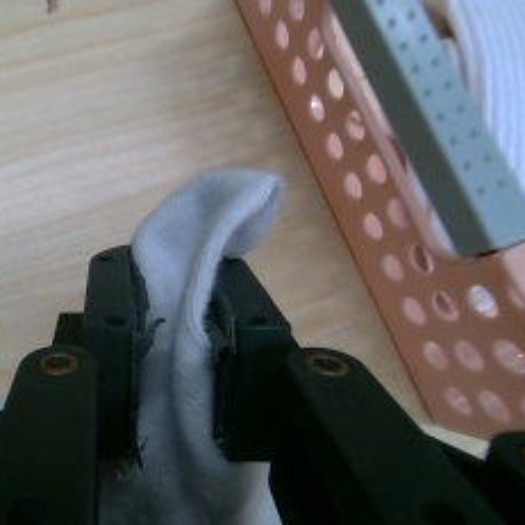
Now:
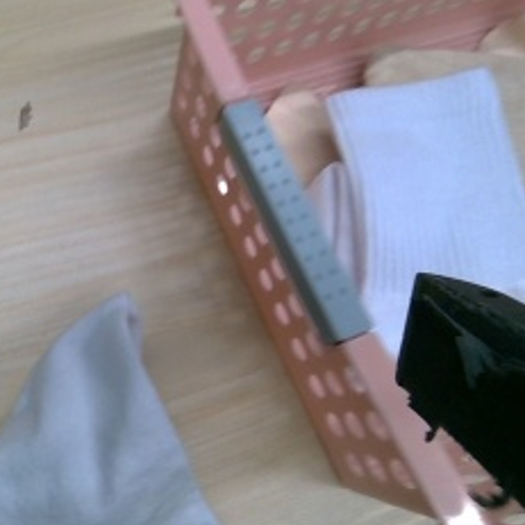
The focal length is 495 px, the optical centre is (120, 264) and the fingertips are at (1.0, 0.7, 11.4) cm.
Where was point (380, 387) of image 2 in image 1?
out of view
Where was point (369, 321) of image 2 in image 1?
out of view
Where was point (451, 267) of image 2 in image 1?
out of view
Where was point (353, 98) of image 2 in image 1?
out of view
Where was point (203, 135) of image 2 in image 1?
[277, 8]
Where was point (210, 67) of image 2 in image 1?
out of view
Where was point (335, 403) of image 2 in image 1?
[442, 330]
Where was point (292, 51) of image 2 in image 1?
out of view
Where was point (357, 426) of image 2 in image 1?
[475, 357]
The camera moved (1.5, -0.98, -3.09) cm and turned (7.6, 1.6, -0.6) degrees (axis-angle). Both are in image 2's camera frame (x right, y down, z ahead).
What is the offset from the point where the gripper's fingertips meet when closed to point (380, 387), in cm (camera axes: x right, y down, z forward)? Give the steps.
Match in image 1: out of view, so can't triangulate
Depth by eye ≈ 12.9 cm
Right of the camera = (x − centre x) × depth / focal length = (380 − 120) × 12.9 / 495 = 6.8 cm
Down from the camera = (y − centre y) × depth / focal length = (387 − 264) × 12.9 / 495 = 3.2 cm
Offset = (right, down, depth) − fingertips = (6.8, 3.2, 12.9) − (1.0, 0.7, 11.4) = (5.8, 2.5, 1.5) cm
Would closing now pinch that exact spot? no
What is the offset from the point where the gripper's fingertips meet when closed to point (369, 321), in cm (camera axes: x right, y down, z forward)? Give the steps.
Match in image 1: out of view, so can't triangulate
Depth by eye ≈ 13.4 cm
Right of the camera = (x − centre x) × depth / focal length = (369 − 120) × 13.4 / 495 = 6.7 cm
Down from the camera = (y − centre y) × depth / focal length = (321 − 264) × 13.4 / 495 = 1.5 cm
Offset = (right, down, depth) − fingertips = (6.7, 1.5, 13.4) − (1.0, 0.7, 11.4) = (5.7, 0.8, 2.0) cm
Would closing now pinch that exact spot? no
